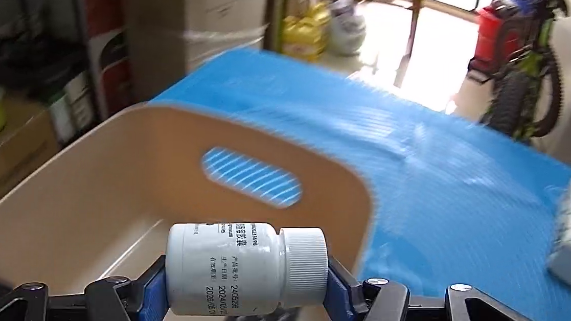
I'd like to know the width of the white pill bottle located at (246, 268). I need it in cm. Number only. 2.9
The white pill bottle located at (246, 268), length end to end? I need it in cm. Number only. 4.9
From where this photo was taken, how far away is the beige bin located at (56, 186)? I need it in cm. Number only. 24.2
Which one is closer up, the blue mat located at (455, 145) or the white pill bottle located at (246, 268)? white pill bottle
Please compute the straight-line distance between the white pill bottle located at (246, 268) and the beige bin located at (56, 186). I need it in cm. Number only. 18.7
